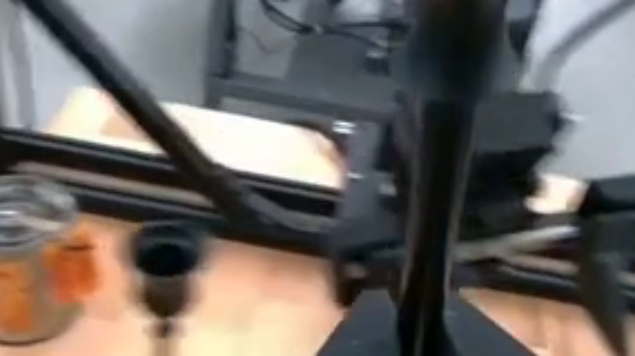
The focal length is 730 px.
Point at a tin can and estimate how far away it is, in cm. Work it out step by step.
Location: (18, 234)
Endpoints: (7, 177), (41, 338)
Span in pixels = sqrt((41 - 7)**2 + (338 - 177)**2) = 165 px
Physical span ~ 11.1 cm
Distance from the camera = focal length * physical span / span in pixels = 730 * 11.1 / 165 = 49.1 cm
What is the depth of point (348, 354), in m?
0.082
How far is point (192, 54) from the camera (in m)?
2.424
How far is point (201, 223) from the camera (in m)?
0.602
